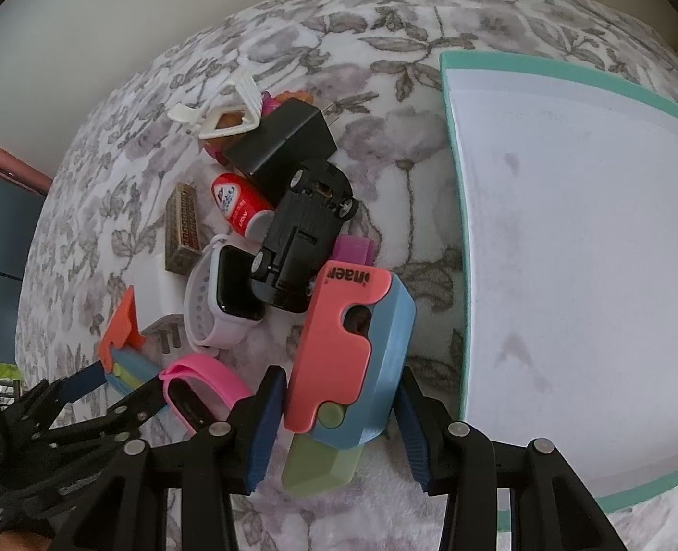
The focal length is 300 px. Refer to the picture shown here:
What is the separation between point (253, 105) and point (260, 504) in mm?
221

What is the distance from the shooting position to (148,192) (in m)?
0.229

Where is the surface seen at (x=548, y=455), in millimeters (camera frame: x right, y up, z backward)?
(59, -48, -55)

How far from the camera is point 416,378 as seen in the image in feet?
0.407

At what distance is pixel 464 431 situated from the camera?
0.233ft

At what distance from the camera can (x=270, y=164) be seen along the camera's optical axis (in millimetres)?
139

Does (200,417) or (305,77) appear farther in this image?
(305,77)

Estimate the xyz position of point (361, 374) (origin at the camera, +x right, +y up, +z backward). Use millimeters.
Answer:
(8, -34, -99)

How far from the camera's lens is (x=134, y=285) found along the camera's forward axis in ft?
0.541

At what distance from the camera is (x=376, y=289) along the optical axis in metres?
0.107

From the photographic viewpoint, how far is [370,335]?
0.103 m

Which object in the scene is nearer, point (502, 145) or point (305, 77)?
point (502, 145)

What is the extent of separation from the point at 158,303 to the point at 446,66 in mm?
219

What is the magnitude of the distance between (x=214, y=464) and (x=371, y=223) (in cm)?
12.7

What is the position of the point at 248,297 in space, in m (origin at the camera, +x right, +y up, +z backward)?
(-0.045, -0.010, -0.141)

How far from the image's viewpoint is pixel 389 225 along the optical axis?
0.481ft

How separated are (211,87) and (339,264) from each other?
10.30 inches

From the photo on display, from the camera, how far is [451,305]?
0.127m

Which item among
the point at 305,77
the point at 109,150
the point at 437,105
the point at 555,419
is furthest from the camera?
the point at 109,150

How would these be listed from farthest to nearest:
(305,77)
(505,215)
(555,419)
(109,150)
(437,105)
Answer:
(109,150) > (305,77) > (437,105) > (505,215) > (555,419)

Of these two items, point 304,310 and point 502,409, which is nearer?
point 502,409

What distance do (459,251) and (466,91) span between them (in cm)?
11.0

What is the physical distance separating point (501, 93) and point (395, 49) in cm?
9.3
